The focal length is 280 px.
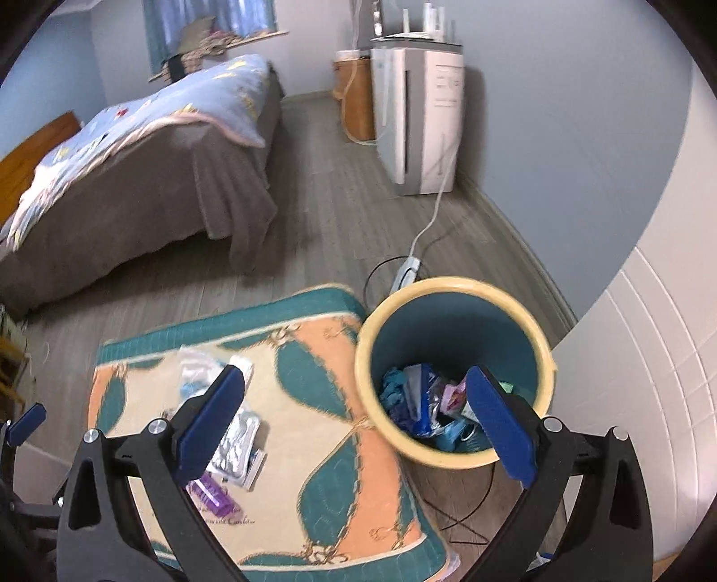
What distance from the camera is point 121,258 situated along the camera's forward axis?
718mm

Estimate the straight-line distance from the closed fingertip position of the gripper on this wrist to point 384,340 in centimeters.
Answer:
25.8

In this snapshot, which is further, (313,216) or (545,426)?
(313,216)

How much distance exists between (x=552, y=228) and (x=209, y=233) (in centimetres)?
91.8

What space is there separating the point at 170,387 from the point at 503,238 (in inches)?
37.78

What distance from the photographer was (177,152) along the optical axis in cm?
53.1

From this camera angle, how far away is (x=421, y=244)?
0.830m

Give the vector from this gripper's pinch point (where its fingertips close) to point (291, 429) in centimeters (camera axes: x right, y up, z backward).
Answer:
(-7.7, -12.8, -16.9)

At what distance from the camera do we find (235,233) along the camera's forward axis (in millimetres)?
730

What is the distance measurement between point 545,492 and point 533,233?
0.805 metres

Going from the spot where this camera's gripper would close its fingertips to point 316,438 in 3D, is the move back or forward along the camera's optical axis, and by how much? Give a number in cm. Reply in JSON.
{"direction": "forward", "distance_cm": 15.8}

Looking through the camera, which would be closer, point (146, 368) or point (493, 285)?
point (146, 368)

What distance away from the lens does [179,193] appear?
60.6cm

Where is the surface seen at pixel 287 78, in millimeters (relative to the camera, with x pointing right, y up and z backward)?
(-739, 2353, -2266)

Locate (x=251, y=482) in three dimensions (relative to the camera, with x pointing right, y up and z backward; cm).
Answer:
(-12.4, -22.7, -25.4)

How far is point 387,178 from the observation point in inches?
43.71

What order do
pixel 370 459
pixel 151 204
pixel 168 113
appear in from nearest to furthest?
pixel 370 459
pixel 168 113
pixel 151 204

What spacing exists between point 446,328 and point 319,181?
0.935 metres

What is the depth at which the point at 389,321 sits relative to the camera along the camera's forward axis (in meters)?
0.373

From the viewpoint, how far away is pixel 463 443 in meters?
0.441

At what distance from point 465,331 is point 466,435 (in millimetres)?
210

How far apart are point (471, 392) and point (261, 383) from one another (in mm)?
305

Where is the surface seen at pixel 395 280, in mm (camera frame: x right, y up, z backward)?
(105, 32, -708)

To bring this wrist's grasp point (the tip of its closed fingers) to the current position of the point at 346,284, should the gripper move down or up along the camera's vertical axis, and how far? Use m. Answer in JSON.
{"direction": "up", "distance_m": 0.061}

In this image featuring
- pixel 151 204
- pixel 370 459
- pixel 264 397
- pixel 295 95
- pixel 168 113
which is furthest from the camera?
pixel 295 95

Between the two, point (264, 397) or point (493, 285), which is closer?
point (264, 397)

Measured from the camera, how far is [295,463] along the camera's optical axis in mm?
271
